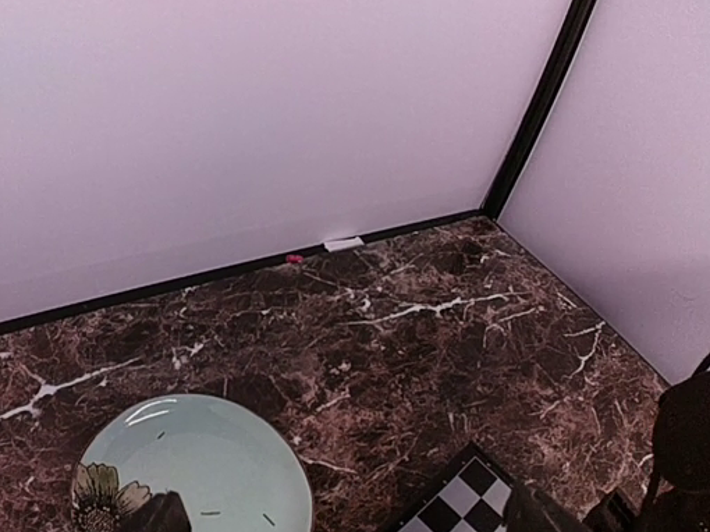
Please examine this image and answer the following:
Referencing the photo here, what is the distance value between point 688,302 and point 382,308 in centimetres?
51.1

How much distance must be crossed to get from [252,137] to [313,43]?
0.122 m

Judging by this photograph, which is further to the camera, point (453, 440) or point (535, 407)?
point (535, 407)

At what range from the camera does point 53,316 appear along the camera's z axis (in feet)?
1.458

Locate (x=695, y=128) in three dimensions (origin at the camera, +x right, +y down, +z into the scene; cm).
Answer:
(52.5, -20.9, 58.7)

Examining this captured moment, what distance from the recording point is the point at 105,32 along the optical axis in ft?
1.090

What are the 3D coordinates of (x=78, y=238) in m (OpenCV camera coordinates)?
(-0.288, -0.028, 0.442)

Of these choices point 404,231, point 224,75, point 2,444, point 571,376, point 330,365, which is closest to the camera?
point 2,444

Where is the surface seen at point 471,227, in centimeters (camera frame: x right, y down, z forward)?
(20.2, -6.6, 81.4)

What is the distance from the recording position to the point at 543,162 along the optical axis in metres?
0.836

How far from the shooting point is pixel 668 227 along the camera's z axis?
0.657 m

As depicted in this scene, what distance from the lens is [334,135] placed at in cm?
57.5

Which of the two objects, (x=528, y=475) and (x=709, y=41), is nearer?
(x=528, y=475)

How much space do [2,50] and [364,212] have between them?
52.7 centimetres

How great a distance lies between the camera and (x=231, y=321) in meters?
0.516

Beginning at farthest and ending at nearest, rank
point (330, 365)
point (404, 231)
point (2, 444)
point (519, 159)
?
point (519, 159), point (404, 231), point (330, 365), point (2, 444)

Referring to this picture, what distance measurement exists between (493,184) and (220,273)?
57.4cm

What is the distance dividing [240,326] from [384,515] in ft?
0.829

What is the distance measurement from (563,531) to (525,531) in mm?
14

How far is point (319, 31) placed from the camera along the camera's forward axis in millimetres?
463

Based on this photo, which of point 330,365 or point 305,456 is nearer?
point 305,456

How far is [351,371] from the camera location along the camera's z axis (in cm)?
50.7

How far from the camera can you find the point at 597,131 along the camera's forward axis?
0.730 metres
